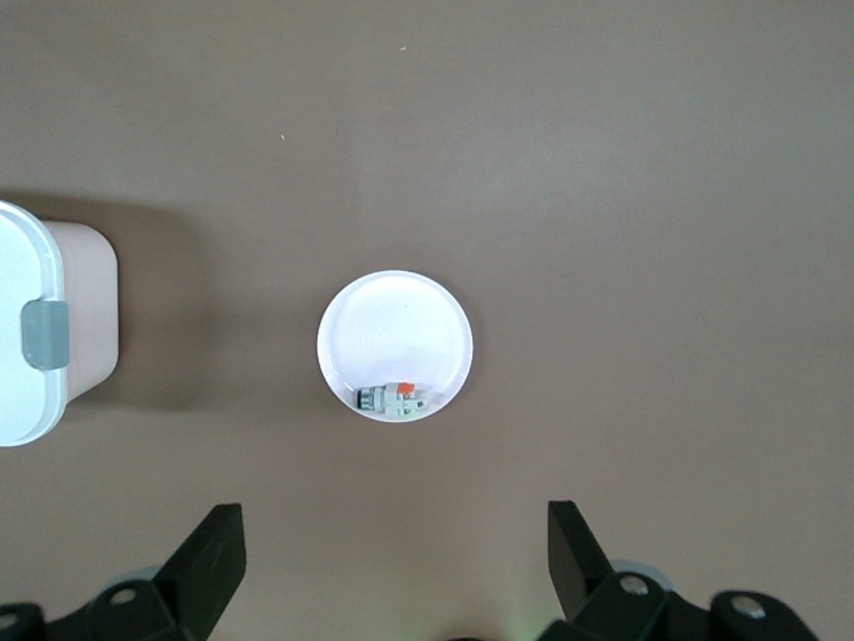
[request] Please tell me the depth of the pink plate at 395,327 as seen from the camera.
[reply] roughly 0.618 m
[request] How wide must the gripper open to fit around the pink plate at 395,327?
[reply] roughly 0.185 m
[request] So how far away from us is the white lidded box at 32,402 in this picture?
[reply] roughly 0.487 m
